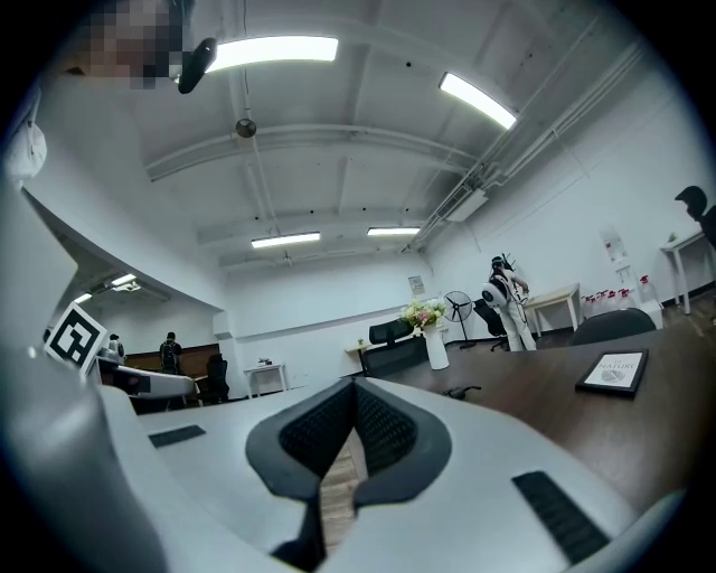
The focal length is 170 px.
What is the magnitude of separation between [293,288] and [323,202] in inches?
78.39

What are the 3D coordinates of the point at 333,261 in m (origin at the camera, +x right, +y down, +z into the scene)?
(-0.606, -0.762, 4.089)

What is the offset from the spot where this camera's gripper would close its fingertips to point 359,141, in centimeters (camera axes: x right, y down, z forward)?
(2.2, -204.2, 168.7)

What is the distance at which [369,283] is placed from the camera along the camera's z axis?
4.131 meters

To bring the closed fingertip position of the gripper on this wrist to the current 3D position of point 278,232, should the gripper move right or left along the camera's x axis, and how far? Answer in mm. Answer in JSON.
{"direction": "left", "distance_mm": 1421}

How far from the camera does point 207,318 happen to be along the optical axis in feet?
9.718

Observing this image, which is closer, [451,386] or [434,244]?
[451,386]

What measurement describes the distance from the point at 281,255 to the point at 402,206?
2786 mm

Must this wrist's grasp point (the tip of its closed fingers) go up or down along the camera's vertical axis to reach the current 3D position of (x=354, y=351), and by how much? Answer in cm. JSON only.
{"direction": "down", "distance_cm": 130.5}

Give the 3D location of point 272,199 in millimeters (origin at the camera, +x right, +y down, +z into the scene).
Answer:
(-1397, -1503, 2369)

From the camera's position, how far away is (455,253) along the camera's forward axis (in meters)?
3.680

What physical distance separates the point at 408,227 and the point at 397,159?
1.315m

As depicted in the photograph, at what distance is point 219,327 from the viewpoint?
297.0 cm

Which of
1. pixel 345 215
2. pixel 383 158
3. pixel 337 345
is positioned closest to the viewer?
pixel 383 158

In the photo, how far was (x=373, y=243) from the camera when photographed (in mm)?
3971

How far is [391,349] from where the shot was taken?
1.168 metres

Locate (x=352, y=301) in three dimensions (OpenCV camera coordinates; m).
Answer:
(-0.131, 0.220, 3.945)

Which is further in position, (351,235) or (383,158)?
(351,235)

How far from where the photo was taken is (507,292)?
5.693 ft

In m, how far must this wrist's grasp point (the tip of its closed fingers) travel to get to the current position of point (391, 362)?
1.113

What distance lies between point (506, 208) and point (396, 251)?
2.790 metres

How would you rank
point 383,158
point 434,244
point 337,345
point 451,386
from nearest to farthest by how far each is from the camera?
point 451,386 < point 383,158 < point 337,345 < point 434,244

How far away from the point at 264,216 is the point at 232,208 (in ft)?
1.845

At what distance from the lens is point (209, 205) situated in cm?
196.4

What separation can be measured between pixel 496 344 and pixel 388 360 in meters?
2.828

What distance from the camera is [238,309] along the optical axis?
3313 mm

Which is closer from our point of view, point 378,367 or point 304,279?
point 378,367
